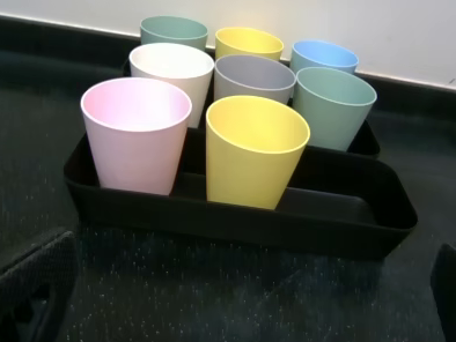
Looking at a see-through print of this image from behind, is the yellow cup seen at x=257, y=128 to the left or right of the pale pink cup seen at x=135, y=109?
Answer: left
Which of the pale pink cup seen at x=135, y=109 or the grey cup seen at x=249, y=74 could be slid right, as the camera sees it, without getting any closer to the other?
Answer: the grey cup
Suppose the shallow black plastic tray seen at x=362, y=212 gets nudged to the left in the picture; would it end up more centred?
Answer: yes
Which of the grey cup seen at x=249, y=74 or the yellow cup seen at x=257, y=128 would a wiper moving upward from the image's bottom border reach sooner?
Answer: the yellow cup
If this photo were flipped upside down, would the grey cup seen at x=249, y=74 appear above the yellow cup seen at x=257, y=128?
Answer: no
